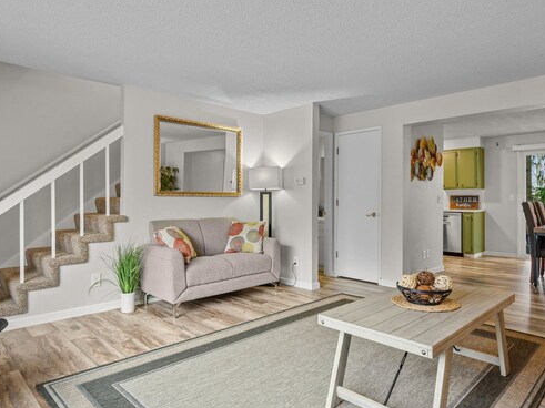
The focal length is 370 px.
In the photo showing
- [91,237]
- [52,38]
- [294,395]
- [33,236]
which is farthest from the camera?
[33,236]

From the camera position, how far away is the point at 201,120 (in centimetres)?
456

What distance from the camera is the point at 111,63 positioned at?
327 centimetres

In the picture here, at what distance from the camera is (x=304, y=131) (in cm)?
464

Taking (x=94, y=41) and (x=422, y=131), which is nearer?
(x=94, y=41)

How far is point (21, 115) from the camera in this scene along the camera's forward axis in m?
4.22

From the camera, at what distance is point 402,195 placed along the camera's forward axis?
4.59 meters

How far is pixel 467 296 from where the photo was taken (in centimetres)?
230

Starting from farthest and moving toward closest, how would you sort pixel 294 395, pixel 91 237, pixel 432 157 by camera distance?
pixel 432 157 > pixel 91 237 > pixel 294 395

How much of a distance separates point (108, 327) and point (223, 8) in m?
2.69

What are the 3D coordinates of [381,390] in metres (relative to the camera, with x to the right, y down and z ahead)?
(0.62, 1.06, 2.10)

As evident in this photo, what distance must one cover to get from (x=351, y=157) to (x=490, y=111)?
5.86 ft

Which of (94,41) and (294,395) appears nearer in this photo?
(294,395)

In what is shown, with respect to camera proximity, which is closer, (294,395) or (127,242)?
(294,395)

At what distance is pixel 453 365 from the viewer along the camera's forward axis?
2425 millimetres

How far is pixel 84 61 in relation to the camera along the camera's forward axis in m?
3.23

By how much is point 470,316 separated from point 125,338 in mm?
2462

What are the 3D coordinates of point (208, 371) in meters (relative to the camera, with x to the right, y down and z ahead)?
(-0.40, 1.06, 2.38)

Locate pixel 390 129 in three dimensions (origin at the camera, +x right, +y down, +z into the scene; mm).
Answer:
(1505, -957, 4687)

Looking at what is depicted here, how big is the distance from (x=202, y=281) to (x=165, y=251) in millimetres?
455

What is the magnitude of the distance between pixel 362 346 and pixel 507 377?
0.91m

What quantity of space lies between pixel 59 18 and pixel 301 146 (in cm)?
289

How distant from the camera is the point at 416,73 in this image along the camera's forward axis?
3444mm
